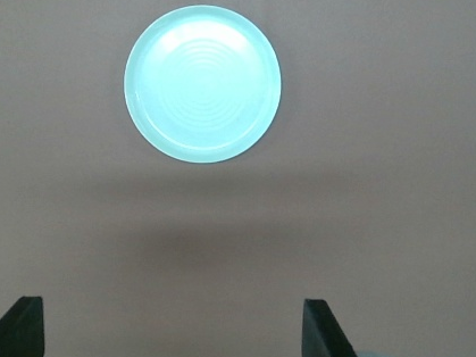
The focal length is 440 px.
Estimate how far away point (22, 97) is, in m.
0.54
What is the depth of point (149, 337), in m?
0.57
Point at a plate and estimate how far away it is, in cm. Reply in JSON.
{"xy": [202, 85], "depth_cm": 53.2}
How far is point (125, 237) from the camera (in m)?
0.56
